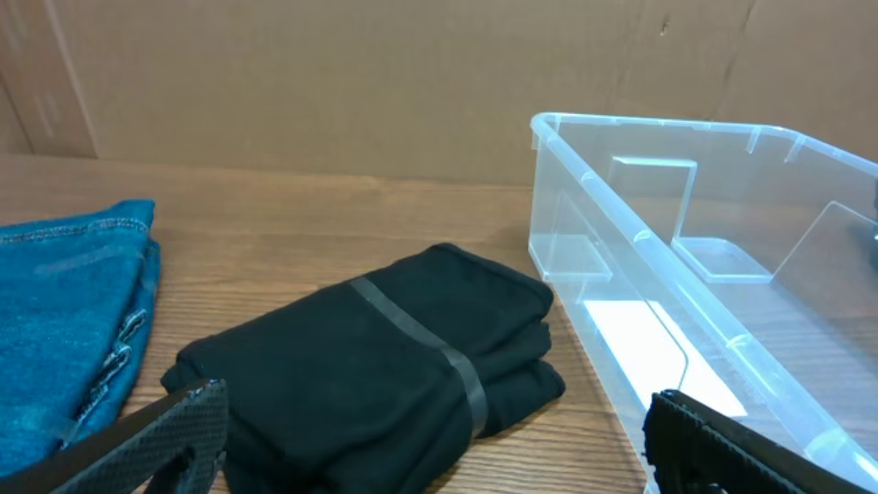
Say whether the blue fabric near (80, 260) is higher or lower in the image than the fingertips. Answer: Higher
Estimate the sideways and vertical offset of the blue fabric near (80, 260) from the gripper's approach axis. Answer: Left by 266 mm; down by 79 mm
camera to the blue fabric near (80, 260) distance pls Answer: About 326 mm
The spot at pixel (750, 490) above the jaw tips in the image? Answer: No
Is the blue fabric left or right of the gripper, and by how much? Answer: Left by 266 mm
